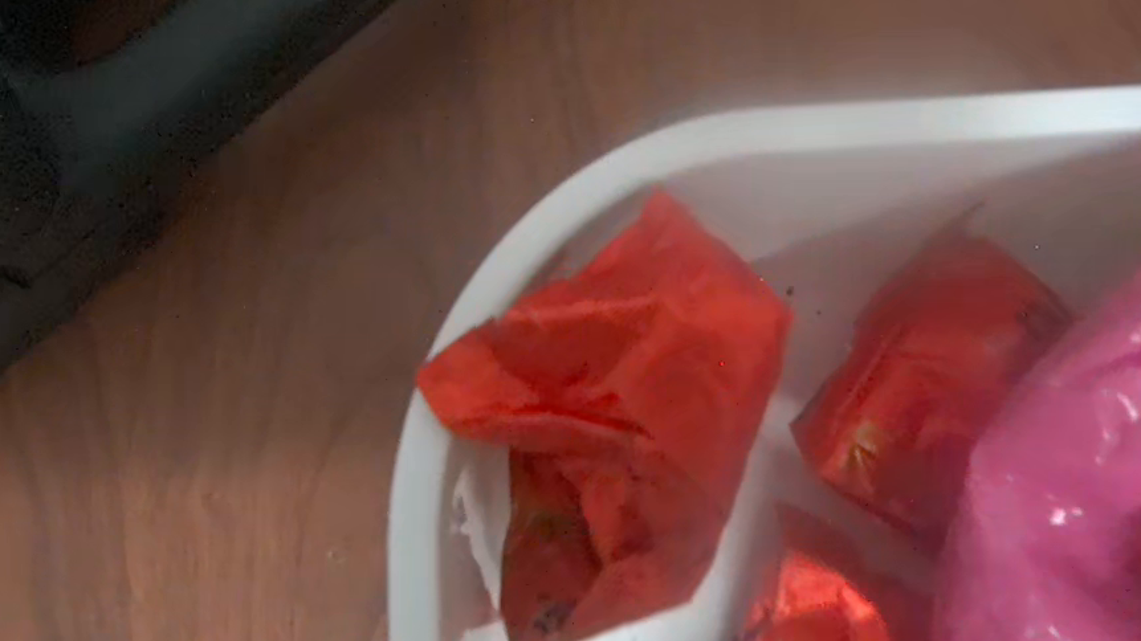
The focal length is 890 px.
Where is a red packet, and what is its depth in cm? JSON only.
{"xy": [616, 379], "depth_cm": 10.3}
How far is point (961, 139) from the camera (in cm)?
12.5
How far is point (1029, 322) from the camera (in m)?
0.160
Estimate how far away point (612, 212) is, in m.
0.116
